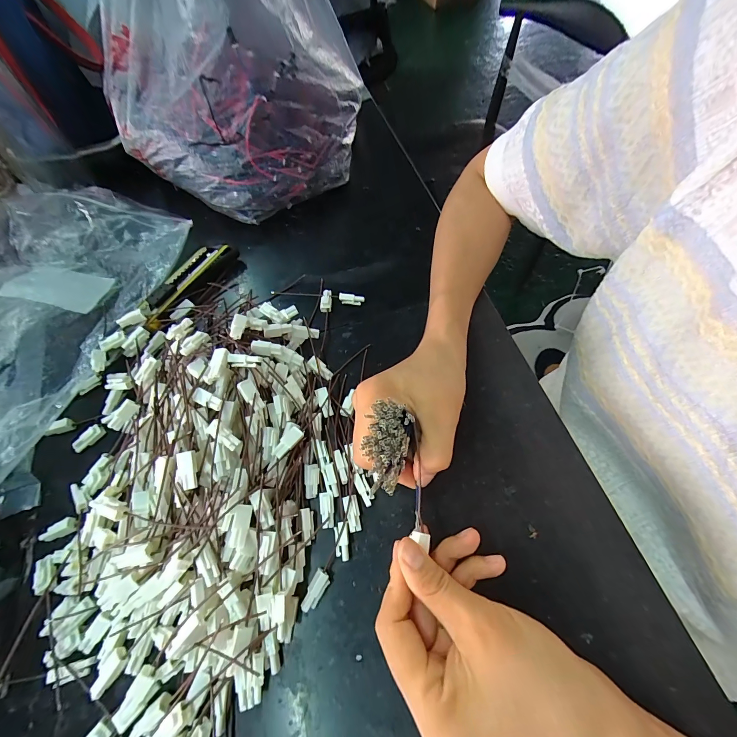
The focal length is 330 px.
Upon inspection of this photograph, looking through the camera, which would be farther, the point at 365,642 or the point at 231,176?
the point at 231,176

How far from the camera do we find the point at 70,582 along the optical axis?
0.748 ft

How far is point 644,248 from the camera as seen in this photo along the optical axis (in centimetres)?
20.7

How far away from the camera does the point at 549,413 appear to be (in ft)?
0.903

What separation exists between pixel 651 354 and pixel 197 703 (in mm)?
354

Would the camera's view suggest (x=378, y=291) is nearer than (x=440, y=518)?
No

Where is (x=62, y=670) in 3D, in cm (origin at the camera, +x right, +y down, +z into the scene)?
(-19.6, 19.4, 21.2)

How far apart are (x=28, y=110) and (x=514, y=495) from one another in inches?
24.21

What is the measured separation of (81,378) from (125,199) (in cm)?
19.6

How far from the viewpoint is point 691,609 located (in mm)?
264

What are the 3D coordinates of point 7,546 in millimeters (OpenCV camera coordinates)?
(-277, 136, 253)

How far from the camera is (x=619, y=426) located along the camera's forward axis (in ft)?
0.852

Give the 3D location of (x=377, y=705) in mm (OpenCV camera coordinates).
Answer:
(6, 206, 202)

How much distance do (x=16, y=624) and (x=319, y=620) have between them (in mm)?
215

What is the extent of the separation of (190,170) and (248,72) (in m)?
0.114

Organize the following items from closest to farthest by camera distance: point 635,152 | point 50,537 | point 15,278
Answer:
point 635,152 < point 50,537 < point 15,278

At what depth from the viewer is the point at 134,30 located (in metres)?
0.333

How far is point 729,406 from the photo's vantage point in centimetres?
18.0

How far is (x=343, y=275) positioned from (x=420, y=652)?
1.047 ft

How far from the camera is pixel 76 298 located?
34.7 cm

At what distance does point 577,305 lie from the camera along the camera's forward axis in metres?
0.600

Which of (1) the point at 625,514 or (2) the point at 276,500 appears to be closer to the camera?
(2) the point at 276,500

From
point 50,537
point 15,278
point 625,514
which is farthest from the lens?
point 15,278
